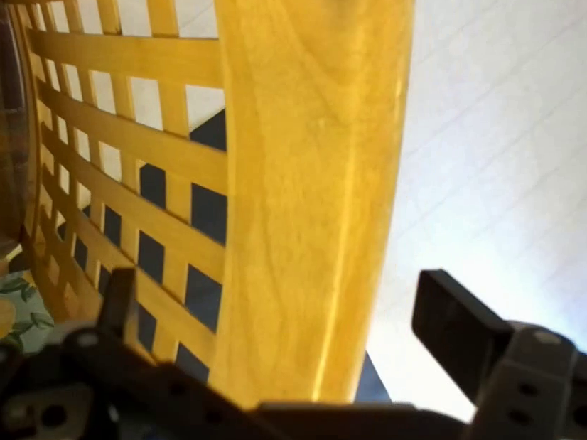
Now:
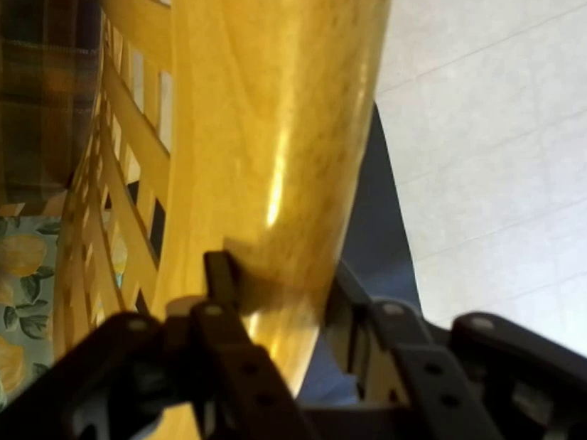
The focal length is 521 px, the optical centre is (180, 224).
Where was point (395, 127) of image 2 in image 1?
hidden
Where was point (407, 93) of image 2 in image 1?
hidden
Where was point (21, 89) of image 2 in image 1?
out of view
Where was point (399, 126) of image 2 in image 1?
hidden
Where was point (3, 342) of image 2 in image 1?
hidden
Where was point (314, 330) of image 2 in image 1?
moved
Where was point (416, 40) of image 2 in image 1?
hidden
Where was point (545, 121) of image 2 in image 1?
hidden
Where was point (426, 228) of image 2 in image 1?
hidden
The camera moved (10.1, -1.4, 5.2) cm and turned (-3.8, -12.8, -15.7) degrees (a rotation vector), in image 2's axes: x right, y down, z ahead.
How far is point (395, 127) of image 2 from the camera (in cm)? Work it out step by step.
In image 1: hidden, so can't triangulate
Estimated depth ≈ 116.3 cm
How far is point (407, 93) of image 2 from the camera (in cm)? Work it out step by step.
In image 1: hidden, so can't triangulate
Estimated depth ≈ 112.6 cm
